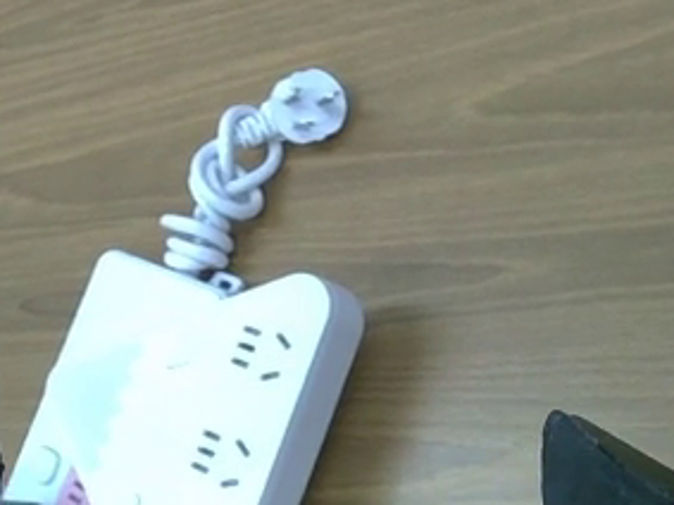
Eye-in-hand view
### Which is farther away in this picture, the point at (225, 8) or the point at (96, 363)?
The point at (225, 8)

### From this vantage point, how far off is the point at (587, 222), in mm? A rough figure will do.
367 millimeters

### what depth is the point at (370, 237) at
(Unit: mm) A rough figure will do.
408 millimeters

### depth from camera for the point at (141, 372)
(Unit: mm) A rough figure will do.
368 millimeters

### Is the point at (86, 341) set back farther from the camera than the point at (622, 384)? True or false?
True

